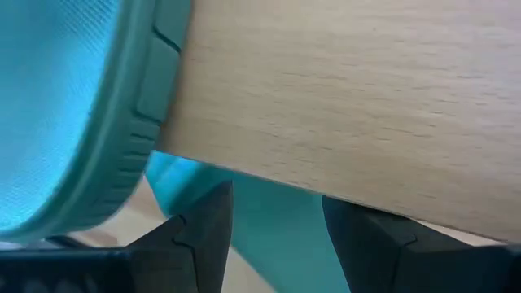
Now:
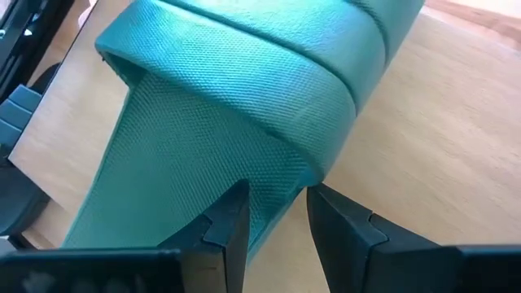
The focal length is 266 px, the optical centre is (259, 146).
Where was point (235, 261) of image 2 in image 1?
on the gripper
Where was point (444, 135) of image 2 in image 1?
out of view
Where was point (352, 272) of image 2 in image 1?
on the gripper
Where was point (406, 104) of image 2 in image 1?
out of view
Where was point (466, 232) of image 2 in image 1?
out of view
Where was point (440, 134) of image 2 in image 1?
out of view
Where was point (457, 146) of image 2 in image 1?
out of view
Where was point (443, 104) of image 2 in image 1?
out of view
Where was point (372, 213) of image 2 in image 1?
on the gripper
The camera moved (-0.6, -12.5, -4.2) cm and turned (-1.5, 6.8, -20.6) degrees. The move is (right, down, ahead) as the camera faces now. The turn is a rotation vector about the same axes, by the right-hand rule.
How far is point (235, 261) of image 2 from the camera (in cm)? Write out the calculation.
Match in image 1: it moves with the camera, so can't triangulate
Depth: about 7.3 cm
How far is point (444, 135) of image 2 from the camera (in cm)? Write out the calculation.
Match in image 1: out of view, so can't triangulate
Depth: about 24.6 cm
